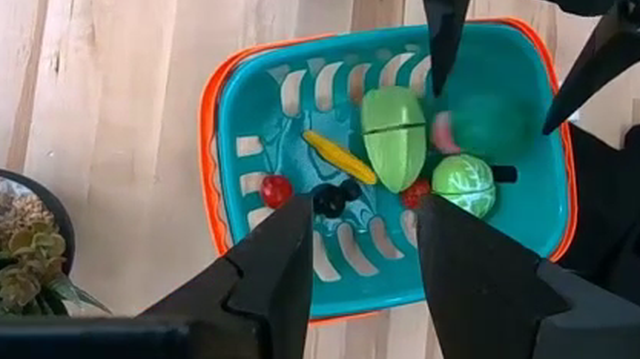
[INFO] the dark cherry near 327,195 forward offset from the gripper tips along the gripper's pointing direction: 24.1 centimeters
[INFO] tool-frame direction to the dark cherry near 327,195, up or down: down
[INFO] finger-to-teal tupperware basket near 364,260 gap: 26.5 centimeters
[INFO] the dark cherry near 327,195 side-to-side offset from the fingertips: left 1.2 centimeters
